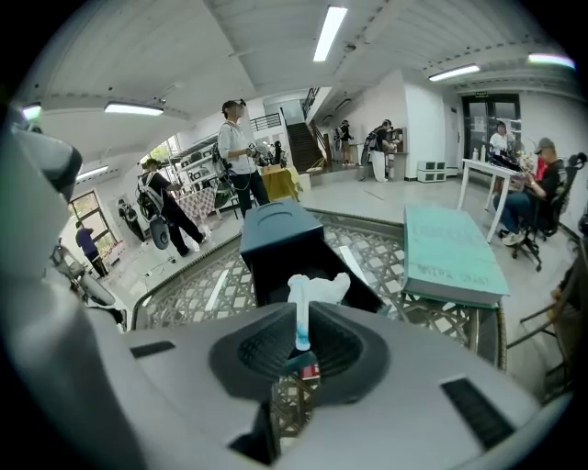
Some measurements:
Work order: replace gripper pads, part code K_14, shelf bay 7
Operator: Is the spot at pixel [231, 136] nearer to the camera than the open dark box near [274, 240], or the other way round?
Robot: The open dark box near [274, 240]
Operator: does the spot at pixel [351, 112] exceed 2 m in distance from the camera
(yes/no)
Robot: Yes
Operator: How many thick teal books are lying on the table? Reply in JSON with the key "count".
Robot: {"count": 1}
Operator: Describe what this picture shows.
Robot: A wide-angle view from a gripper shows a glass-topped table with a lattice pattern, holding a dark container and a thick teal book, in a white room where several people are standing or sitting.
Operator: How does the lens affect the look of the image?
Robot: The fisheye lens bends straight lines and leaves the corners dark.
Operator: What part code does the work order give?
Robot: The part code is K_14.
